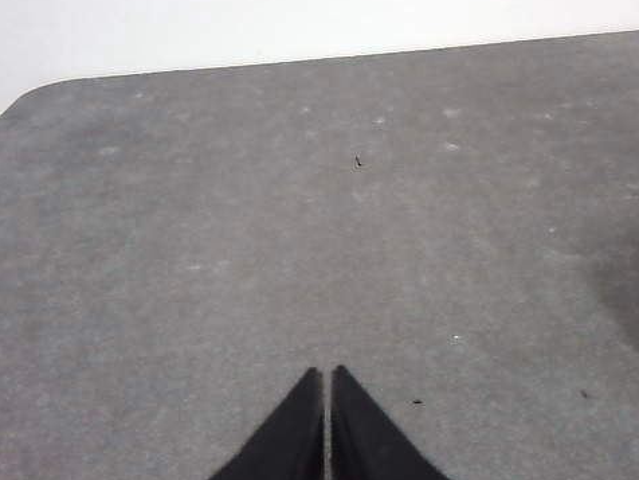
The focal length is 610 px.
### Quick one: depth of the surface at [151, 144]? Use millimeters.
530 millimeters

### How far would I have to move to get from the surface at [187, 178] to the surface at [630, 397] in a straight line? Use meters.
0.333 meters

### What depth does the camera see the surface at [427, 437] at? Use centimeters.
25.3 centimeters

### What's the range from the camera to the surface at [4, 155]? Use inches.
21.0 inches

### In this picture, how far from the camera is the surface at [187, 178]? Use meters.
0.468 meters

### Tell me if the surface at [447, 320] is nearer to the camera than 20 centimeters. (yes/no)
No

